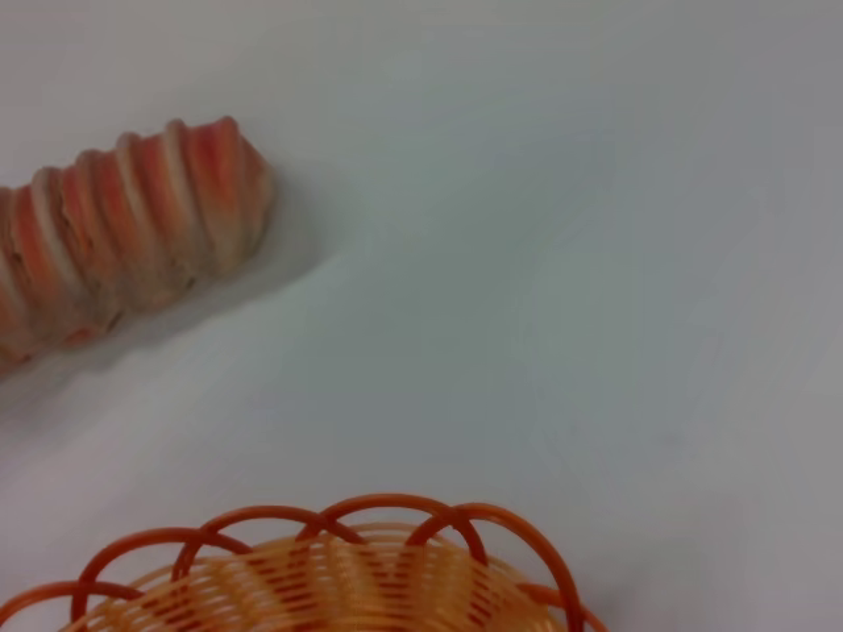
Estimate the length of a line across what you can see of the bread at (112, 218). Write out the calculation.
Physical size ≈ 6.1 cm
Endpoints: (85, 152), (151, 313)
Size in the image = √((151 - 85)² + (313 - 152)²) = 174 px
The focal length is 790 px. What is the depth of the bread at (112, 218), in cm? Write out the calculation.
Distance from the camera = focal length · physical size / size in the image = 790 · 6.1 / 174 = 27.7 cm
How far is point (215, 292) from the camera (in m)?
0.291
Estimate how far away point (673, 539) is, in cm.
22.4
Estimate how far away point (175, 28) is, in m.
0.367
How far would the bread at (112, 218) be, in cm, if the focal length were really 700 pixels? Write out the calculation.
Distance from the camera = focal length · physical size / size in the image = 700 · 6.1 / 174 = 24.5 cm
